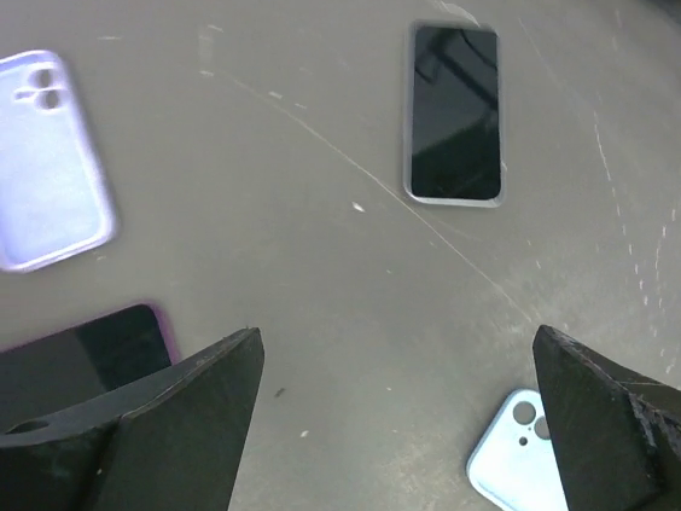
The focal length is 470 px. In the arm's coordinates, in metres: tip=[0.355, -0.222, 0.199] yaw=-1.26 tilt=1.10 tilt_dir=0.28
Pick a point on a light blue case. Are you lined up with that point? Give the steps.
Light blue case: at (57, 215)
Spot straight below the gripper: (381, 366)
Offset right in the picture ≈ -0.226 m
Offset up in the picture ≈ 0.101 m
Picture right, in the arm's axes = (cos(yaw), sin(yaw)) = (cos(-1.26), sin(-1.26)) = (0.306, -0.952)
Picture up, in the arm's axes = (-sin(yaw), cos(yaw)) = (0.952, 0.306)
Move = offset right × picture right + offset up × picture up = -0.226 × (0.306, -0.952) + 0.101 × (0.952, 0.306) = (0.027, 0.246) m
Target = tip + move = (0.355, -0.222) + (0.027, 0.246) = (0.382, 0.024) m
Distance to move = √(0.027² + 0.246²) = 0.247 m
Lined up (within 0.02 m)? 0.247 ≥ 0.02, so no
